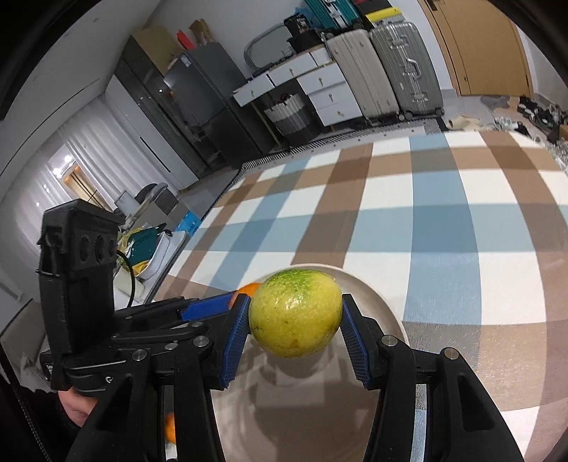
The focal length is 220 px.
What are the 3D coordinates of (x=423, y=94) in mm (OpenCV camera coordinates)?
(972, -1142, 1129)

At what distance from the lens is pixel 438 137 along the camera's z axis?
0.902 ft

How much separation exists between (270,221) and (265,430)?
0.942ft

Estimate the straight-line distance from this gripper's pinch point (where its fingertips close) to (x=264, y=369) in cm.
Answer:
9.6

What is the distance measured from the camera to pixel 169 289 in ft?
1.244

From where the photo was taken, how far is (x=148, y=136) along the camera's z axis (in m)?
2.608

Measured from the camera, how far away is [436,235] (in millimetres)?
182

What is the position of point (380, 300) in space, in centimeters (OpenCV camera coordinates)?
(6.2, 3.9, 14.6)

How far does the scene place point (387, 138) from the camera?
4.438 feet

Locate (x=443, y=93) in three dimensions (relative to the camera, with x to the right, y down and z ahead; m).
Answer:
(1.367, -1.401, 1.264)

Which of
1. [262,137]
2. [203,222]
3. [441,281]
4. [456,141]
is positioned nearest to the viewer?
[441,281]

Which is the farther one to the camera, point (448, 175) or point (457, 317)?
point (448, 175)

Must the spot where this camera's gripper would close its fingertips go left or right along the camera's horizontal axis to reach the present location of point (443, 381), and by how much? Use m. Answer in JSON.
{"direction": "right", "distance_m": 0.051}

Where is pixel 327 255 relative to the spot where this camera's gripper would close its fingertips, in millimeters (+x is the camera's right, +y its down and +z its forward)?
(36, -27, 112)

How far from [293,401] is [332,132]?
2.085m

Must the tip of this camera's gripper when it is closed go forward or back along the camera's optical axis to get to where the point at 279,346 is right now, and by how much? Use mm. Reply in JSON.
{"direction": "back", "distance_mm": 28}

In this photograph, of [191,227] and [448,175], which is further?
[191,227]

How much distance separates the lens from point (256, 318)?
4.20 inches

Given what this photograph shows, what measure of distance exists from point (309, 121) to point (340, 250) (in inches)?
79.78

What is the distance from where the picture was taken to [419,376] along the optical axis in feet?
0.210

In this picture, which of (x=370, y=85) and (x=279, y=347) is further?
(x=370, y=85)

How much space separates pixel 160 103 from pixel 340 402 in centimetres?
332.1

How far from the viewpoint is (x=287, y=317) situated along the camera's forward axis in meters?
0.100

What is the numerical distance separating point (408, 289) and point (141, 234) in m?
0.996

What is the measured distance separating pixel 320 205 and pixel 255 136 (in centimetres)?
208.6

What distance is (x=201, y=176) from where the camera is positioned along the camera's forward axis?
308.3cm

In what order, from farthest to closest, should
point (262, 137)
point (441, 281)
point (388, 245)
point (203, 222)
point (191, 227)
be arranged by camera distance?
point (262, 137)
point (191, 227)
point (203, 222)
point (388, 245)
point (441, 281)
